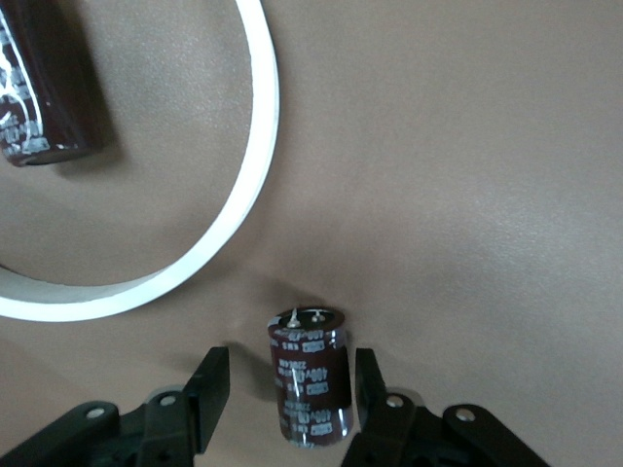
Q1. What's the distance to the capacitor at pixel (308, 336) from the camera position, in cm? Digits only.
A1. 13.5

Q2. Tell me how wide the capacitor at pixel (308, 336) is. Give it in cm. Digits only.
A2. 2.8

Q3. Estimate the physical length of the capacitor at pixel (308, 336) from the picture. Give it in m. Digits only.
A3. 0.051

